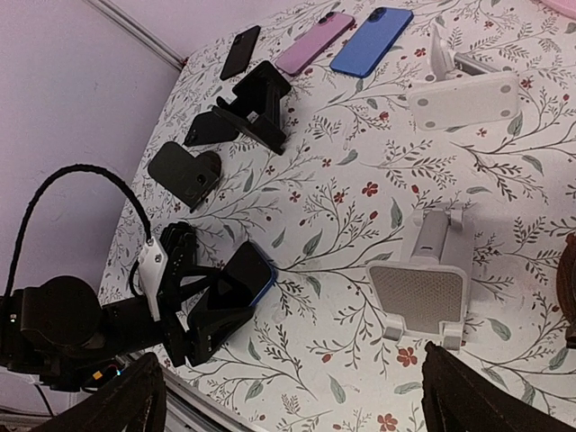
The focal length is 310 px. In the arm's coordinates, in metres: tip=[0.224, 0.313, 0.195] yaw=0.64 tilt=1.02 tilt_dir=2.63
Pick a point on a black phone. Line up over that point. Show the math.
Black phone: pixel (186, 175)
Spot straight below the gripper: (410, 351)
Error right in the image ≈ -0.268 m
Error up in the image ≈ 0.251 m
Image right, in the arm's axes = (cos(yaw), sin(yaw)) = (cos(0.64), sin(0.64)) = (0.802, 0.597)
Image up, in the arm's axes = (-sin(yaw), cos(yaw)) = (-0.597, 0.802)
Move = error right * image right + error up * image up = -0.268 * (0.802, 0.597) + 0.251 * (-0.597, 0.802) = (-0.365, 0.041) m
Goal = tip + move = (0.224, 0.313) + (-0.365, 0.041) = (-0.141, 0.354) m
Length of the move = sqrt((-0.365)^2 + 0.041^2) = 0.367 m
Already lined up (within 0.02 m)? 0.367 >= 0.02, so no
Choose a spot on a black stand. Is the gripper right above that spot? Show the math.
Black stand: pixel (261, 90)
Spot straight below the gripper: (410, 351)
Error right in the image ≈ -0.134 m
Error up in the image ≈ 0.348 m
Image right, in the arm's axes = (cos(yaw), sin(yaw)) = (cos(0.64), sin(0.64)) = (0.802, 0.597)
Image up, in the arm's axes = (-sin(yaw), cos(yaw)) = (-0.597, 0.802)
Move = error right * image right + error up * image up = -0.134 * (0.802, 0.597) + 0.348 * (-0.597, 0.802) = (-0.315, 0.199) m
Goal = tip + move = (0.224, 0.313) + (-0.315, 0.199) = (-0.091, 0.512) m
Length of the move = sqrt((-0.315)^2 + 0.199^2) = 0.373 m
Lined up (within 0.02 m)? 0.373 >= 0.02, so no
